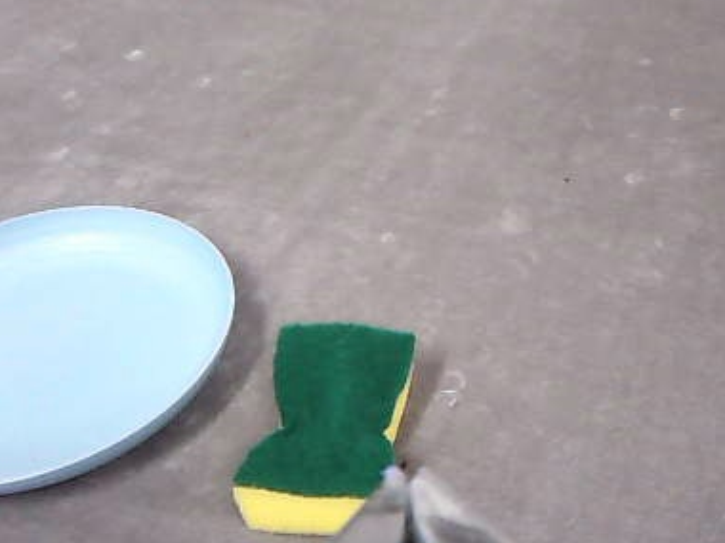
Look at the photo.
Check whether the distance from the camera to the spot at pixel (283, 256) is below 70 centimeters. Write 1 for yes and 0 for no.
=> 1
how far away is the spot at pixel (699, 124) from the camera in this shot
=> 57.2 centimeters
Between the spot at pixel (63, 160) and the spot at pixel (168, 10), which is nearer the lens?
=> The spot at pixel (63, 160)
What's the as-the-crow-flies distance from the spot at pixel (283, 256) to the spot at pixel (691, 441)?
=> 25.1 centimeters
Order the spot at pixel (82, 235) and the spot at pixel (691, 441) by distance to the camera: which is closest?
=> The spot at pixel (691, 441)
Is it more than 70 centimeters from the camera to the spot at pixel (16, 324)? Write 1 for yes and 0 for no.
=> 0
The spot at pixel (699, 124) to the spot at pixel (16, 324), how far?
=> 44.0 centimeters
